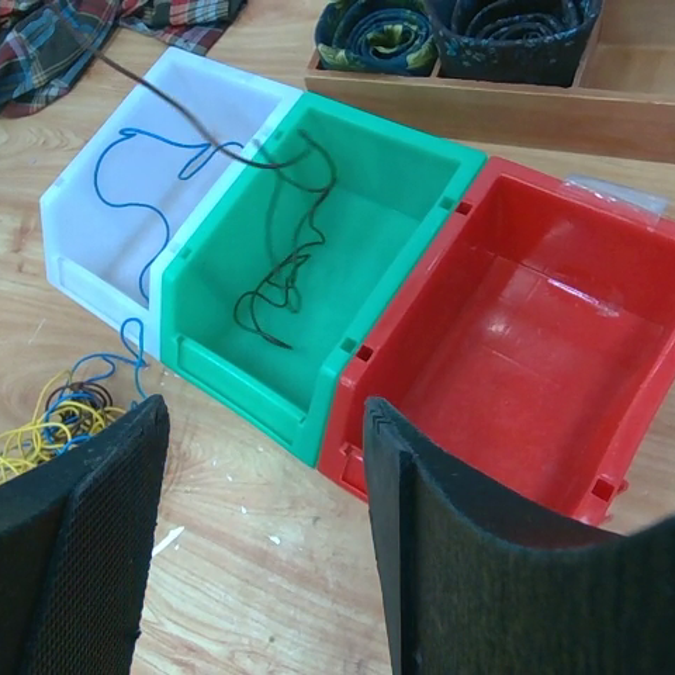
Along the gripper's axis, how far is the white bin near 104,239 ahead of the jaws in centimeters? Digits only. 25.5
Is the white bin near 104,239 left or right of the gripper, and by how much in centimeters? 13.1 to the left
